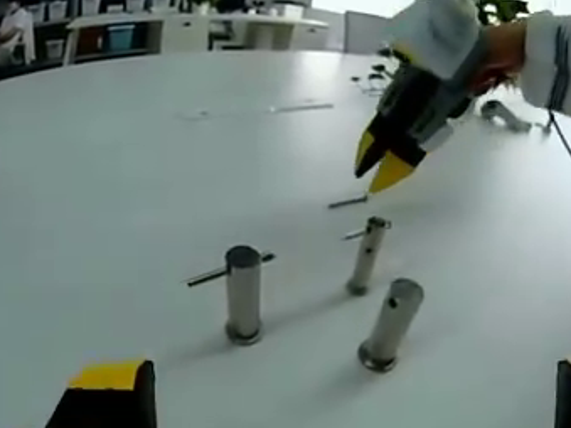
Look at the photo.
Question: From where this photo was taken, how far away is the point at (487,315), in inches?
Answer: Looks like 9.8 in.

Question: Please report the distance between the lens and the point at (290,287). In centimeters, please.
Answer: Depth: 26.4 cm.

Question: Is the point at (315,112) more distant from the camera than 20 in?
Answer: yes

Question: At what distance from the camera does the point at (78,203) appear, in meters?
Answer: The camera is 0.321 m from the point at (78,203).

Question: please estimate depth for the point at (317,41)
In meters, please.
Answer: Looks like 3.064 m.

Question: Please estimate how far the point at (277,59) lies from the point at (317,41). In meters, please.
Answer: The distance is about 2.360 m.

